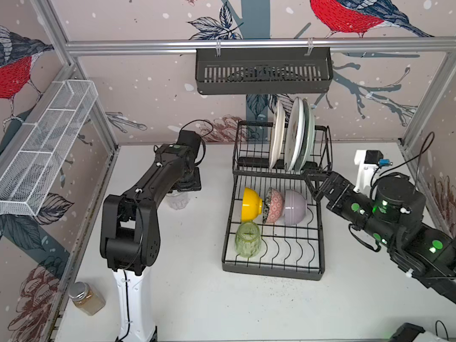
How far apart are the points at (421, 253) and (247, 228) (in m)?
0.458
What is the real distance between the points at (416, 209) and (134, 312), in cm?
54.5
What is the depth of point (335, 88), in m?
1.078
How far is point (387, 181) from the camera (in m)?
0.507
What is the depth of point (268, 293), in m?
0.859
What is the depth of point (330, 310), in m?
0.836
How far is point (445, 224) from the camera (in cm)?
104.8
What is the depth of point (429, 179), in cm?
113.4
